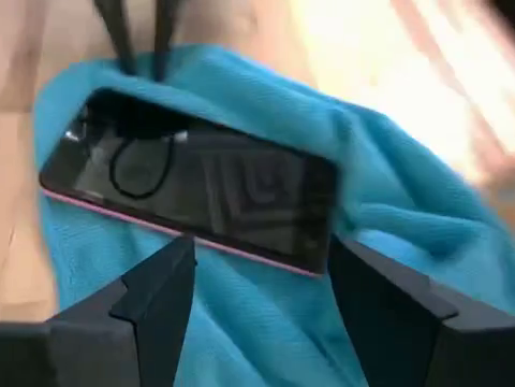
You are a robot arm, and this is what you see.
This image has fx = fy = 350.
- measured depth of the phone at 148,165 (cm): 18.9
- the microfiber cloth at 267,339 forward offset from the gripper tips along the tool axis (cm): 3.0
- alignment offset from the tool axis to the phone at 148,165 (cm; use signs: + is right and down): -6.1, -0.4
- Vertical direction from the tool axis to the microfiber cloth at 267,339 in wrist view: down
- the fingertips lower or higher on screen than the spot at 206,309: higher
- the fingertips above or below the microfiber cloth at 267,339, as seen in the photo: above
